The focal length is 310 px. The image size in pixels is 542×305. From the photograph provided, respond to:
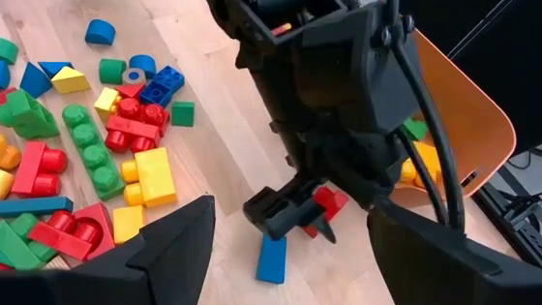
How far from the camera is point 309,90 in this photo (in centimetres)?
21.0

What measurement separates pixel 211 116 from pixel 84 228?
0.217m

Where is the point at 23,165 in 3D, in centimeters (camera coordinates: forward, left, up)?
(34.4, 28.0, -1.4)

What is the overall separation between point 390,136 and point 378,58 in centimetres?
8.6

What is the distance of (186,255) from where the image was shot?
76 mm

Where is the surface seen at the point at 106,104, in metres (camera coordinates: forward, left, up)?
(0.396, 0.211, 0.062)

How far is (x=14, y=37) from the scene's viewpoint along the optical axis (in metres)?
0.446

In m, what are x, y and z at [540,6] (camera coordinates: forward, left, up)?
(1.095, -0.933, 0.506)

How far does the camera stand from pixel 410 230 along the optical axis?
0.264ft

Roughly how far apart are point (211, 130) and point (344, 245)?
0.242 meters

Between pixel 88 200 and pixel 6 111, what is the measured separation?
0.432ft

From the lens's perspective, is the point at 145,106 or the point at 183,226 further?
the point at 145,106

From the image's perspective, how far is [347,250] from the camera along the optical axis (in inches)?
16.31

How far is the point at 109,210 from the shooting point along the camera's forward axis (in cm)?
37.1

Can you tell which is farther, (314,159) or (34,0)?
(34,0)

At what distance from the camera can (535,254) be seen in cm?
45.0

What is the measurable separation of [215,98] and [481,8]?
4.271 ft

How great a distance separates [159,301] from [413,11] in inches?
70.57

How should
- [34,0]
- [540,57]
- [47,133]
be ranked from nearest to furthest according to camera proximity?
[47,133], [34,0], [540,57]

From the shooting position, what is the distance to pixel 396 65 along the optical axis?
0.594ft

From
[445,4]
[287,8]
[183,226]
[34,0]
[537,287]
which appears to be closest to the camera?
[537,287]

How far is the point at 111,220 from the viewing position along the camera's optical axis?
0.364 metres

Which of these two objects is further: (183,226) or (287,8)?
(287,8)
